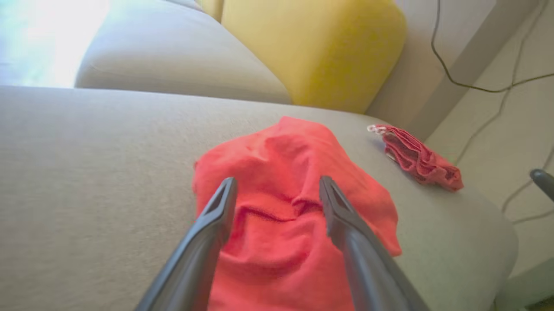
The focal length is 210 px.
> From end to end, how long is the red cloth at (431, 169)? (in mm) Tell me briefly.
Maybe 194 mm.
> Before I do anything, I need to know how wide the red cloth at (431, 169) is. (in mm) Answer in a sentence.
My estimate is 54 mm.
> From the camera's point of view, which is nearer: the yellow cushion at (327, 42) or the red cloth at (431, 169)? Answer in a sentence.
The red cloth is closer to the camera.
